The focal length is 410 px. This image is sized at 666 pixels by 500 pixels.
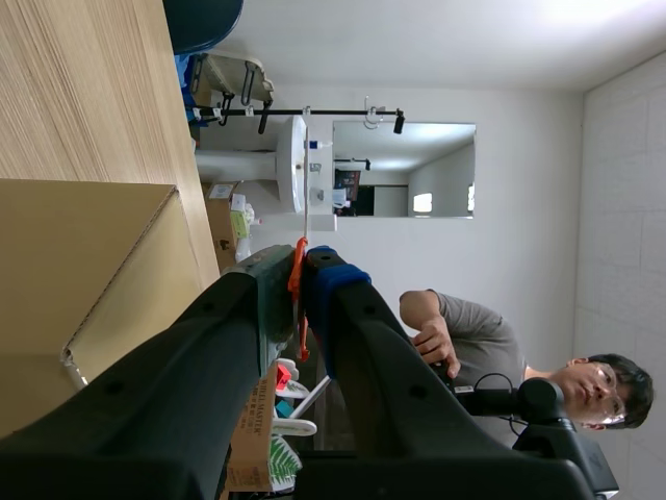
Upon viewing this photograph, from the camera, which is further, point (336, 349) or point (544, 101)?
point (544, 101)

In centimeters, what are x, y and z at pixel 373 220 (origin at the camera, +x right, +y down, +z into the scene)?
(20.5, -16.5, 249.5)

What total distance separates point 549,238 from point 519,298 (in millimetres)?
410

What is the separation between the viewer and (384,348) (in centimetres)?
7.7

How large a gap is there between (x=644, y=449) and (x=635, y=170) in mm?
1383

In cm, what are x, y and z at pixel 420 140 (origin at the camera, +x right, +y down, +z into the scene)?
(51.6, -67.9, 257.6)

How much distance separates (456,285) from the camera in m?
2.509

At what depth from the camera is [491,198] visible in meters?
2.454

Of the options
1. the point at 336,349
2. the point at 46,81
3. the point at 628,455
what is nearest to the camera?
the point at 336,349

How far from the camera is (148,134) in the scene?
1.269 ft

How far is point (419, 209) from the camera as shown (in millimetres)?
2789

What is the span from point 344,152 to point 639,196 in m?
1.654

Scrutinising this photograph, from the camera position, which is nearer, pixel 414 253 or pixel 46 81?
pixel 46 81

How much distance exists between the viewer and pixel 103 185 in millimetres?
183

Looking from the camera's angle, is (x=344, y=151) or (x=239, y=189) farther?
(x=344, y=151)

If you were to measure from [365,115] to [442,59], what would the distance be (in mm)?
529

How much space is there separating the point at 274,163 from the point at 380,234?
30.03 inches

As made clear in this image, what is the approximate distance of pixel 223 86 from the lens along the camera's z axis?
2.163m

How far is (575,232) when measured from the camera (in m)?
2.454

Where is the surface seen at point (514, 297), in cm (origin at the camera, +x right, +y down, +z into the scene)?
(108.1, 30.9, 250.3)

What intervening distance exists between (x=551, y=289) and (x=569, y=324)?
0.259 meters

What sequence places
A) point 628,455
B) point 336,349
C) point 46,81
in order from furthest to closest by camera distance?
point 628,455, point 46,81, point 336,349

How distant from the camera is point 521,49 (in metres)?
1.881
